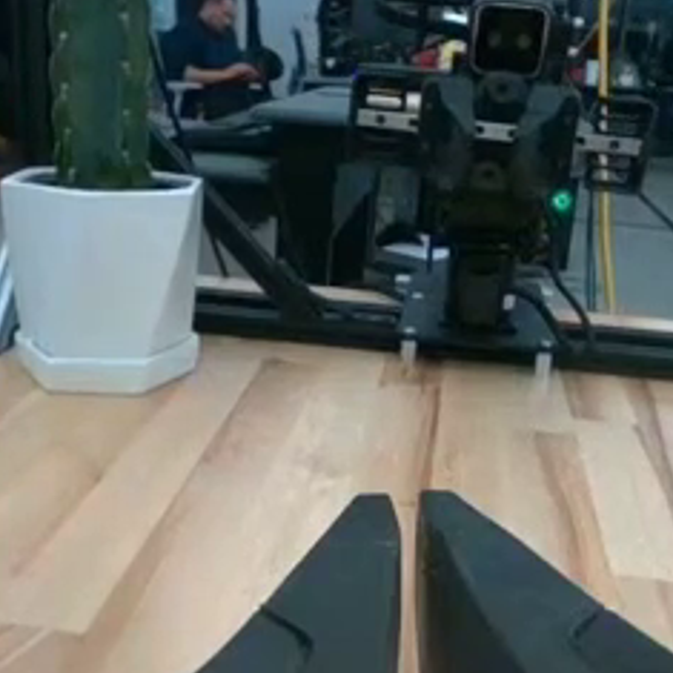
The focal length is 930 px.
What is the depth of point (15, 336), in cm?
71.5
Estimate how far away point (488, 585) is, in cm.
8.1
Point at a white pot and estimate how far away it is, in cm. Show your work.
Position in the image: (104, 241)
Edges: (100, 193), (100, 390)
Size in pixels = 390 - 193 = 197 px
Physical size ≈ 13.7 cm
Depth = focal length * physical size / size in pixels = 930 * 13.7 / 197 = 64.7 cm
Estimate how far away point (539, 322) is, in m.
0.758
